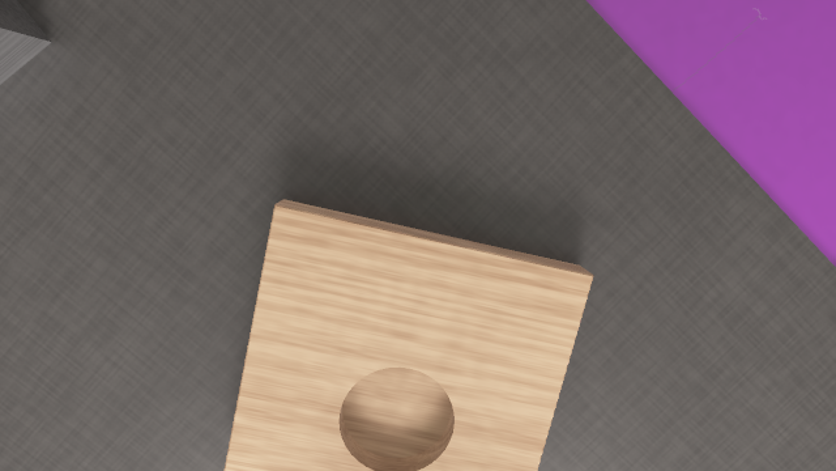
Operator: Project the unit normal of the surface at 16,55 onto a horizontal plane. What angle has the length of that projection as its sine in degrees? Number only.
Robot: 90
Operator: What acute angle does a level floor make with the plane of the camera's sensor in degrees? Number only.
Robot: 10
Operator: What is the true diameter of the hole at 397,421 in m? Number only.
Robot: 0.042
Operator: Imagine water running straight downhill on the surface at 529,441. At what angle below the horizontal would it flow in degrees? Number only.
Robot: 0
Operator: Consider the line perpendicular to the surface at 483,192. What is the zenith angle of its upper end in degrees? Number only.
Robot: 0
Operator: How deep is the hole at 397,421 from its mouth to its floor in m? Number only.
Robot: 0.011
